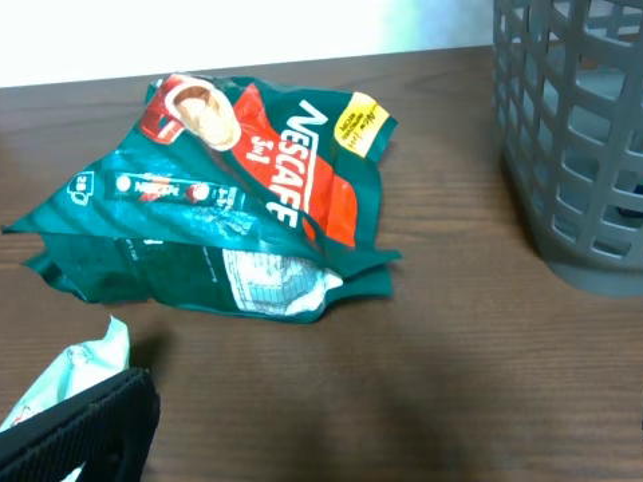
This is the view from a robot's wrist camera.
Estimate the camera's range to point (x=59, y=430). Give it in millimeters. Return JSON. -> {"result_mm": 77}
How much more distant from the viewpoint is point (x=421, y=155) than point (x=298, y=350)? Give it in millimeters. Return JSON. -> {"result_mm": 127}
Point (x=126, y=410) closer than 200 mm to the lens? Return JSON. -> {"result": true}
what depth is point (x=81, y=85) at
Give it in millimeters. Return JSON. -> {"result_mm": 619}
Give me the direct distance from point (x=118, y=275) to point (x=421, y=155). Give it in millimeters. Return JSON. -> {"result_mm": 265}
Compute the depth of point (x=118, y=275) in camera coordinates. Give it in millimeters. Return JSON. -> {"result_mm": 273}
